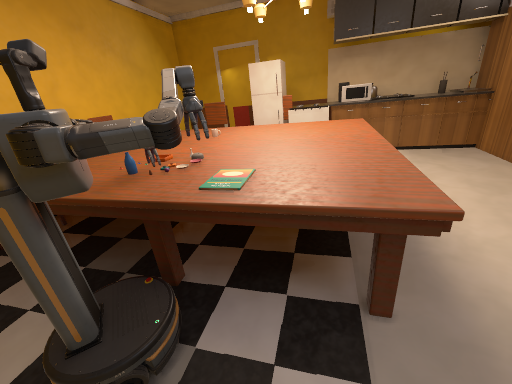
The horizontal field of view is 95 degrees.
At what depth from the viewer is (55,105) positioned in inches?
121.90

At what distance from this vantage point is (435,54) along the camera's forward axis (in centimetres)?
409.5

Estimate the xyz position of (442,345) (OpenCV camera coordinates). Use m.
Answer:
(0.936, 0.770, 1.173)

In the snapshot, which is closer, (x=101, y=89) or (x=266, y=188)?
(x=266, y=188)

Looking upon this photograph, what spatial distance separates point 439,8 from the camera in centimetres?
351.1

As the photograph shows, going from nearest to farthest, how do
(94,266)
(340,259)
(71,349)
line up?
(71,349)
(340,259)
(94,266)

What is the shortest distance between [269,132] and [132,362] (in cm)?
255.6

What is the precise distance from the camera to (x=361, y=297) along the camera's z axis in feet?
4.85

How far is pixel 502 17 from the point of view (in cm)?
344.0

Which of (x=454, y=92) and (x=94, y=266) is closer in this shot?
(x=94, y=266)

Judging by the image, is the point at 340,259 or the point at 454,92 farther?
the point at 454,92

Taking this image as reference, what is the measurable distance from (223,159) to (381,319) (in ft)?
5.05

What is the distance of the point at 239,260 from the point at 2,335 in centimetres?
156.1

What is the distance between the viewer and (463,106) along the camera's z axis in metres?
3.78

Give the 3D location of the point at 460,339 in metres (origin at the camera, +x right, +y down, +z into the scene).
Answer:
(1.041, 0.751, 1.191)

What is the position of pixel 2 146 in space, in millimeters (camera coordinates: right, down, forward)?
(-772, -139, 713)

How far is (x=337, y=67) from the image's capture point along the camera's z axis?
454.7cm

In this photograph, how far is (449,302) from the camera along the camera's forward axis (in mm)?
1386

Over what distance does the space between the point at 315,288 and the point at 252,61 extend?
16.964 ft

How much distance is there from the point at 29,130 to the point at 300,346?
1.42m

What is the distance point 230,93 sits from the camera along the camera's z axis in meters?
5.68

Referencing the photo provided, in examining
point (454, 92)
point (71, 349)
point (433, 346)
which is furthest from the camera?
point (454, 92)

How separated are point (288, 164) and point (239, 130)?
190.8cm
